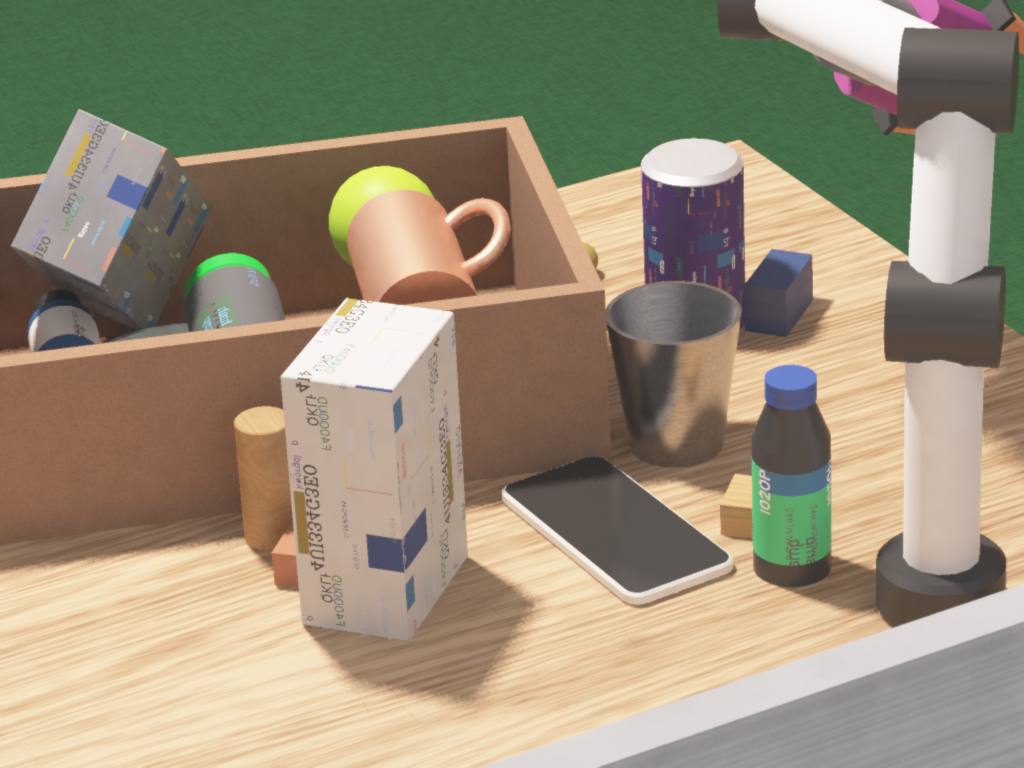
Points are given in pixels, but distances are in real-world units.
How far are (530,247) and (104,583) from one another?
0.39 metres

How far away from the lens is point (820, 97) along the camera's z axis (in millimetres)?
4139

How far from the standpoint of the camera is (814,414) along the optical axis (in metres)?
2.03

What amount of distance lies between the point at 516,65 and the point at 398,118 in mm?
194

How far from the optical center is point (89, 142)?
2179 mm

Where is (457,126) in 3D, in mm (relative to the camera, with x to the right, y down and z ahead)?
(-36, -170, 2365)

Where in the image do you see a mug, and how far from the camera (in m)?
(418, 247), 2.177 m

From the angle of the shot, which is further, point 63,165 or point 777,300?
point 777,300

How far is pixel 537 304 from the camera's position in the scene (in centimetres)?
214.6

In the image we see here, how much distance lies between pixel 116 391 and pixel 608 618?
32.5cm

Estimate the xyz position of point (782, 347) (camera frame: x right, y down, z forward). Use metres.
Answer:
(0.176, -0.024, 2.328)

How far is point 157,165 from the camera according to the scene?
217.3 centimetres

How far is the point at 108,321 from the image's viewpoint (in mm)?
2373

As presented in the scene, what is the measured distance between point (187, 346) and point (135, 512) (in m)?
0.12

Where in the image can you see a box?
(375, 468)

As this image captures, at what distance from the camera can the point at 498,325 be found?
2.15 meters

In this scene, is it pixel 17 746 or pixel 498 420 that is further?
pixel 498 420

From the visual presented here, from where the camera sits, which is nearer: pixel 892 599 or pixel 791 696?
pixel 791 696

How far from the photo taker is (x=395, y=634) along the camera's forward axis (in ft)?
6.69
